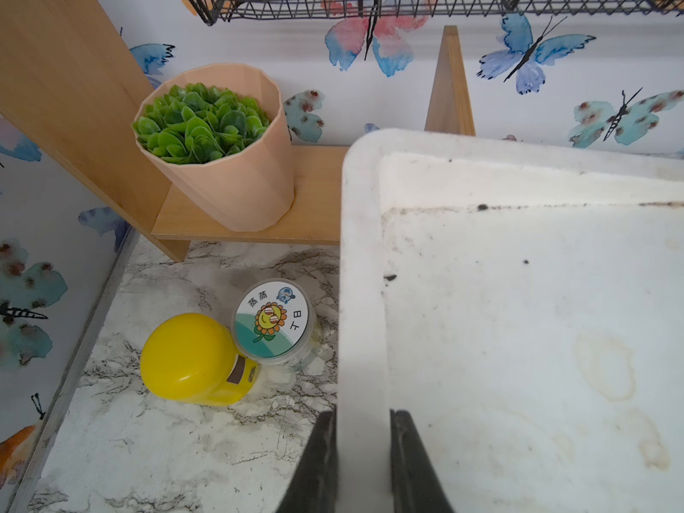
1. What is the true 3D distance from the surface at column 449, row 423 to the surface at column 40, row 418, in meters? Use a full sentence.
Going straight from the surface at column 449, row 423 to the surface at column 40, row 418 covers 0.524 meters.
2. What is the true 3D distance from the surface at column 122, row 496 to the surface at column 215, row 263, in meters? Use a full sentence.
Going straight from the surface at column 122, row 496 to the surface at column 215, row 263 covers 0.255 meters.
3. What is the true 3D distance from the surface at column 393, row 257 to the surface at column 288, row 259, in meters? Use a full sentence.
Going straight from the surface at column 393, row 257 to the surface at column 288, row 259 covers 0.305 meters.
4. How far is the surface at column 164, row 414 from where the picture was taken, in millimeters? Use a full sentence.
The surface at column 164, row 414 is at a depth of 342 millimeters.
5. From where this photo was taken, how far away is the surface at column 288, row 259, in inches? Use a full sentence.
From the lens, the surface at column 288, row 259 is about 16.5 inches away.
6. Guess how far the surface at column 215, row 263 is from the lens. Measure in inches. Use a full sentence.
From the viewpoint of this photo, the surface at column 215, row 263 is 16.7 inches away.
